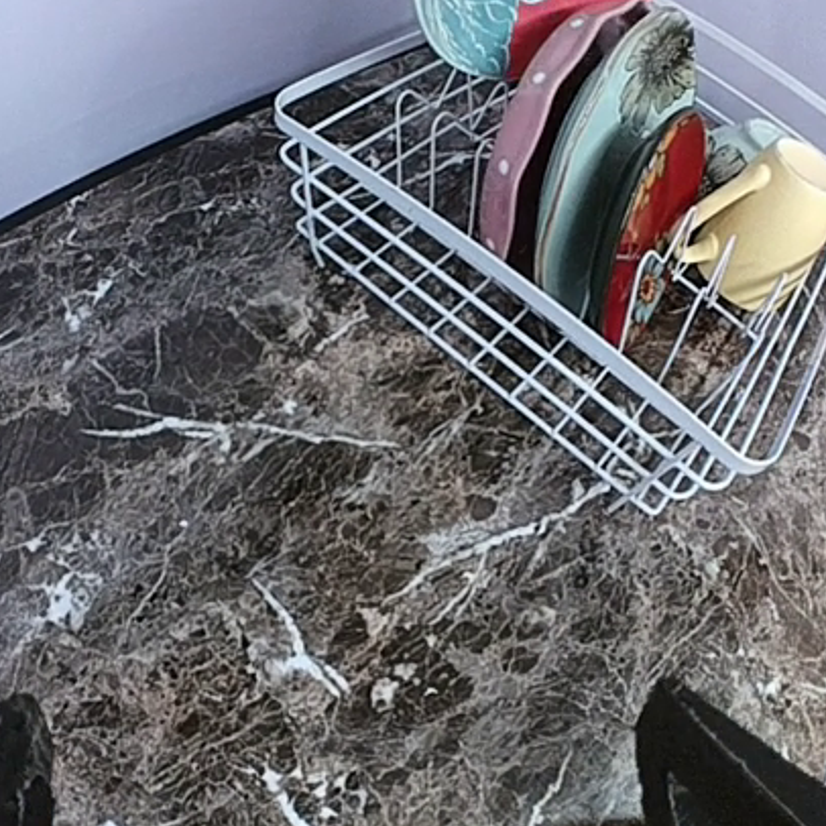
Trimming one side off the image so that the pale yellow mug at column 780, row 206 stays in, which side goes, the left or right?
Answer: left
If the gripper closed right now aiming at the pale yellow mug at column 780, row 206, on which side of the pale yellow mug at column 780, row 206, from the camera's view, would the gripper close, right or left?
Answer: left
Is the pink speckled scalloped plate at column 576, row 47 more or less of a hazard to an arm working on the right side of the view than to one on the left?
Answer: more
